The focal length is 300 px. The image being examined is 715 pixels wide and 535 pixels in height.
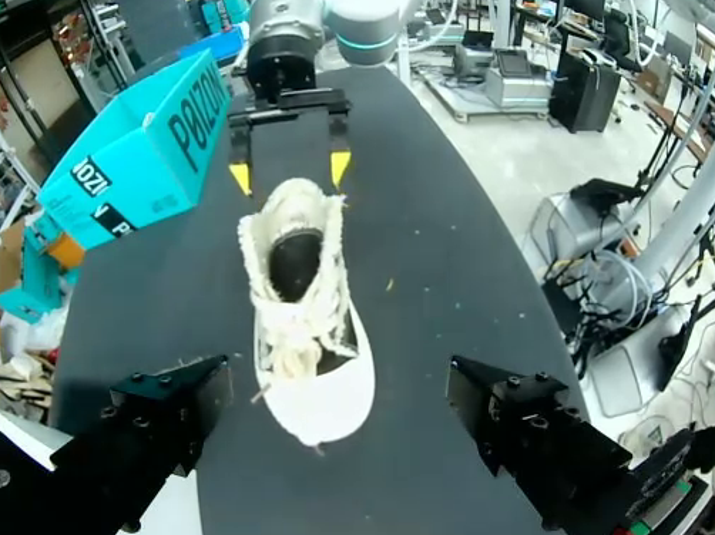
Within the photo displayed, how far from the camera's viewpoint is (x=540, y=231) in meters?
0.968

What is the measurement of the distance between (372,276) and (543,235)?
37.05 inches

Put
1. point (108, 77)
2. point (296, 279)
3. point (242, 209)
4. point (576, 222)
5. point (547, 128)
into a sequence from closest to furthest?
point (296, 279) → point (242, 209) → point (576, 222) → point (547, 128) → point (108, 77)

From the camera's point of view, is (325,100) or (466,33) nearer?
(325,100)

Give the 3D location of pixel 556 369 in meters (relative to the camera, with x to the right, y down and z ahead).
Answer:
(0.188, 0.097, 0.227)

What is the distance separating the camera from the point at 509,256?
0.298m

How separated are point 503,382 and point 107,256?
0.556 m

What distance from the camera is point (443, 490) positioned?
190 mm

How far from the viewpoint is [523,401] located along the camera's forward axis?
0.067 m

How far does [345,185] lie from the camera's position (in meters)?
0.384

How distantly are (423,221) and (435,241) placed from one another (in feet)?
0.101

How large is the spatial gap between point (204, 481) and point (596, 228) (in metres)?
1.160

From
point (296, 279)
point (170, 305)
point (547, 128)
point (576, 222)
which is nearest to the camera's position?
point (296, 279)

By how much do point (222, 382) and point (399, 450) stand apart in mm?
187

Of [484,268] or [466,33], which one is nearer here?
[484,268]

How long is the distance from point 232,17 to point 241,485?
2.096m

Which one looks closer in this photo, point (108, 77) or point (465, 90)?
point (465, 90)

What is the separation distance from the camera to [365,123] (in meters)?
0.467

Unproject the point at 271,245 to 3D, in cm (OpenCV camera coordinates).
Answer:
(-7.6, -1.9, 25.9)

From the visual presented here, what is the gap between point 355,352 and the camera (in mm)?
213

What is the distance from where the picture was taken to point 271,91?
27.2 centimetres

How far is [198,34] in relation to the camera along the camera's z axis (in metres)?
1.163

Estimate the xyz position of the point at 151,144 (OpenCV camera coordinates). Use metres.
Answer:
(-0.260, -0.156, 0.294)
